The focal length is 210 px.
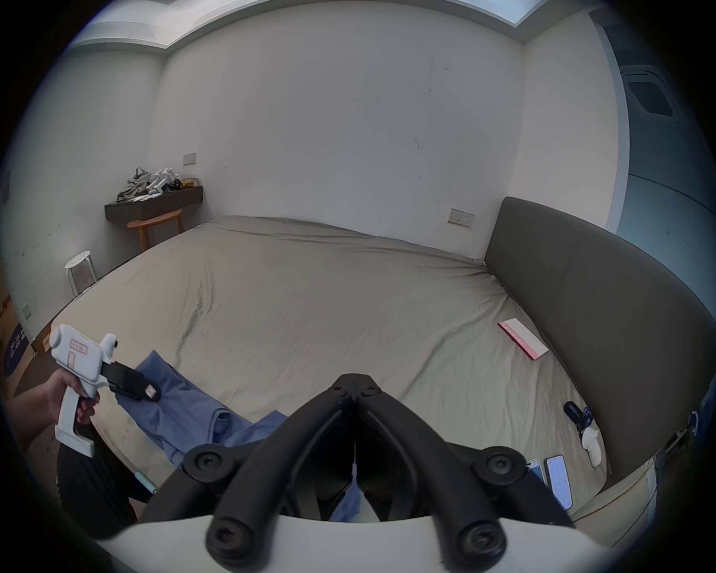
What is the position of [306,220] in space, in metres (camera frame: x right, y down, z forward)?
(-0.360, -0.463, 1.399)

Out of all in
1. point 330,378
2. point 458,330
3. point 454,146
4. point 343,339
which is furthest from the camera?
point 454,146

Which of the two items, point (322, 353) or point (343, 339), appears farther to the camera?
point (343, 339)

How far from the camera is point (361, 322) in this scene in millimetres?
611

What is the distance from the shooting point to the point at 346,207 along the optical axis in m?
1.33

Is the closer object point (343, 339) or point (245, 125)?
point (343, 339)

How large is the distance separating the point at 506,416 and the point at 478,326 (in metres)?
0.36

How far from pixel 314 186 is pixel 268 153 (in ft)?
1.39

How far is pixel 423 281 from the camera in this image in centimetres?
90.5

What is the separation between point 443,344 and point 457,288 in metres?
0.42

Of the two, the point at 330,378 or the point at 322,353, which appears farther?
the point at 322,353

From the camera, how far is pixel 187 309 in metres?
0.51

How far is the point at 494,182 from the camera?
1101 millimetres

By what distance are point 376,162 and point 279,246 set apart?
77.4cm

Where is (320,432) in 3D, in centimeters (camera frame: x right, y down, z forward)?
(-1.3, 5.2, 6.3)

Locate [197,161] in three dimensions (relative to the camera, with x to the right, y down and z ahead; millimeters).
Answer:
(-1329, -1041, 1215)

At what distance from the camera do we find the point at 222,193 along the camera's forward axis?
1.35 metres

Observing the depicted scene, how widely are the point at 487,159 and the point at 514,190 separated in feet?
0.87

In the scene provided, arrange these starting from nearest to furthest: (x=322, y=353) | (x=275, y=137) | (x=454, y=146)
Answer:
(x=322, y=353)
(x=454, y=146)
(x=275, y=137)

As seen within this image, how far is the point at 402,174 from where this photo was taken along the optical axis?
1182 mm

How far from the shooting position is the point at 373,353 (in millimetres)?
516

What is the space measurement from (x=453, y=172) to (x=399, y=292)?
924 mm

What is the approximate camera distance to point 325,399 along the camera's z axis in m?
0.08
